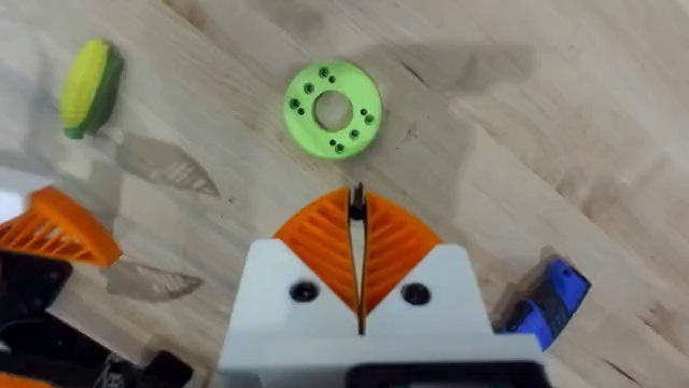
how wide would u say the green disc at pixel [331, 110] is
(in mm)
87 millimeters
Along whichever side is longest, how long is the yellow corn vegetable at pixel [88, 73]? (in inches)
3.8 inches
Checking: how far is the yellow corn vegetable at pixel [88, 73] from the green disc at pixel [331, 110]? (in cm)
21.4 centimeters
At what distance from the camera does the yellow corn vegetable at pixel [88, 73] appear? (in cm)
34.4 centimeters
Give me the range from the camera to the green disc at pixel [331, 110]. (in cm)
37.0 centimeters
